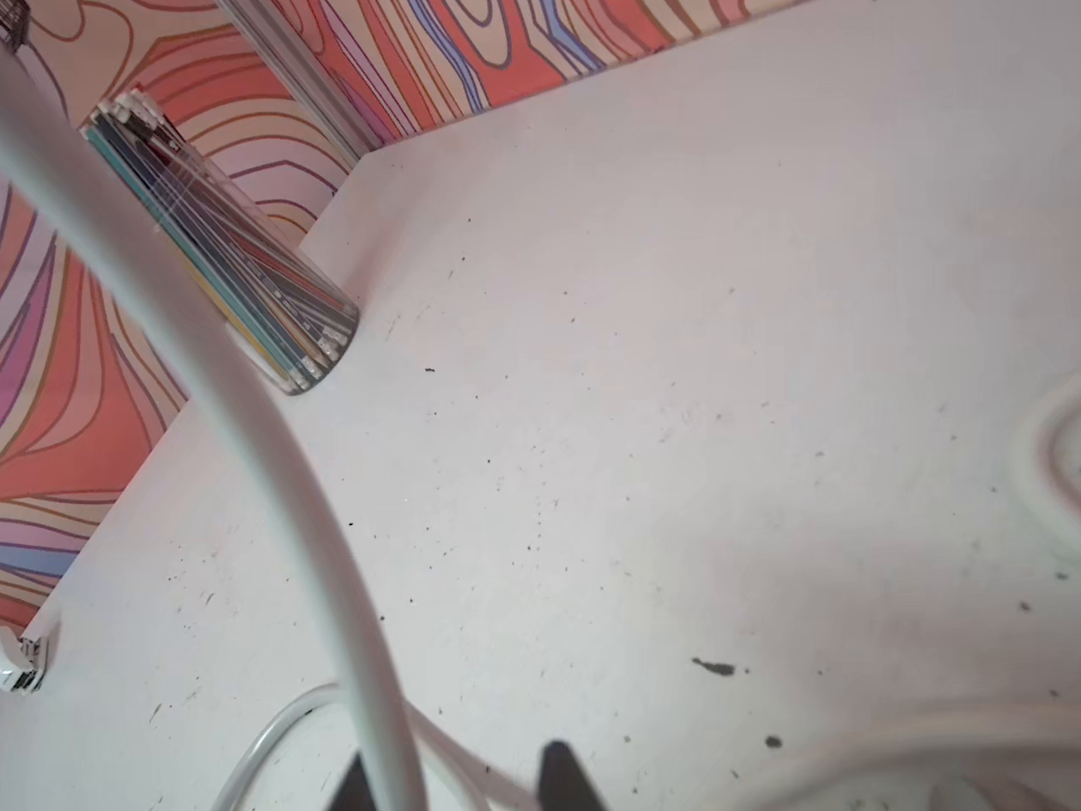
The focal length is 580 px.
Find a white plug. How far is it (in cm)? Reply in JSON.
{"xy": [14, 657], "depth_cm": 45.8}
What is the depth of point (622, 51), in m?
0.413
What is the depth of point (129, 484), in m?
0.581
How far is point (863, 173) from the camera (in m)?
0.213
